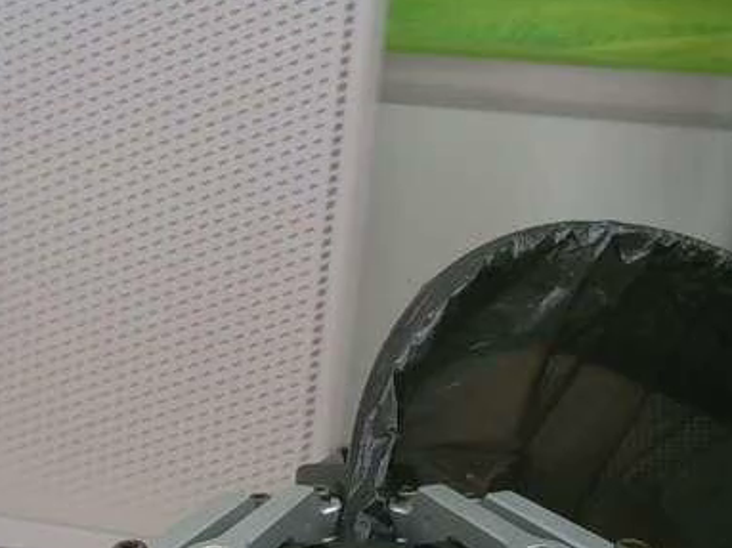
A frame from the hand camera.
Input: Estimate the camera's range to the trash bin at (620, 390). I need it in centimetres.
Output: Depth: 28.1cm.
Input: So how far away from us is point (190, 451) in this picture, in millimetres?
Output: 868mm, roughly.
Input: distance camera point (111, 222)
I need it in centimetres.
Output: Roughly 84.6cm from the viewpoint.
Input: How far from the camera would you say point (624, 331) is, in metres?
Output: I'd say 0.270m.
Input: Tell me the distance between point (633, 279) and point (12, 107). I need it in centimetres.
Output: It's about 78.9cm.
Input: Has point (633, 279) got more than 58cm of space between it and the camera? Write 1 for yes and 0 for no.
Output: 0
